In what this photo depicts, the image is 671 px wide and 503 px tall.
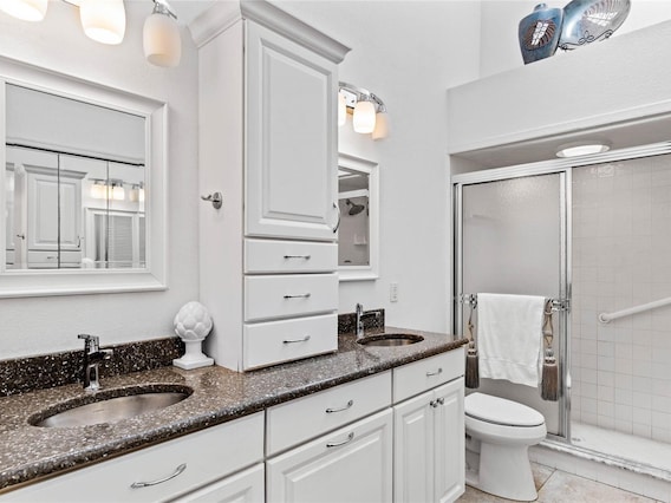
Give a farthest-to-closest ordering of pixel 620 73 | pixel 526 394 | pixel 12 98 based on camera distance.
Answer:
pixel 526 394 → pixel 620 73 → pixel 12 98

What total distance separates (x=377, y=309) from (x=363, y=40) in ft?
5.08

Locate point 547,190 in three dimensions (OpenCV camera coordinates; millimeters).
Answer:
(1359, -389, 2666)

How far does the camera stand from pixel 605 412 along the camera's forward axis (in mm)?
2808

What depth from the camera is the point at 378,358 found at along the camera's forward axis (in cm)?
166

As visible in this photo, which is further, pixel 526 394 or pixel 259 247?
pixel 526 394

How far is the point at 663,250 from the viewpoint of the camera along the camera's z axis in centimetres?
252

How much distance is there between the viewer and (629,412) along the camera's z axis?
2.73m

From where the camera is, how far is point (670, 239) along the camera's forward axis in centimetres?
249

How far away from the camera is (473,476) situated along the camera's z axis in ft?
8.13

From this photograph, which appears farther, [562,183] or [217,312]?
[562,183]

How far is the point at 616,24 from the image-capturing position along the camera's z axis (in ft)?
8.02

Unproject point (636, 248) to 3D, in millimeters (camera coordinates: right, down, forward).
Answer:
(1914, -18, 2630)

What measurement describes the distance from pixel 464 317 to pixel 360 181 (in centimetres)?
130

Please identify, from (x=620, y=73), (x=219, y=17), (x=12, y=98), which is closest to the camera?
(x=12, y=98)

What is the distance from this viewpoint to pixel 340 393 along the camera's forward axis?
1.44m

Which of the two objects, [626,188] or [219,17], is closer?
[219,17]

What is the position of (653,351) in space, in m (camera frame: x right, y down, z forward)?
(2.04, 0.64, 2.64)

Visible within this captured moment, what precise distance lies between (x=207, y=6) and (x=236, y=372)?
139 centimetres

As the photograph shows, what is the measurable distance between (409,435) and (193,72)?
5.50ft

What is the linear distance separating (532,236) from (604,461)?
1.36 meters

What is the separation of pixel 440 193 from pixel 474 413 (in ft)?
4.79

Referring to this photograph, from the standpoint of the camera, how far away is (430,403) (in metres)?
1.84
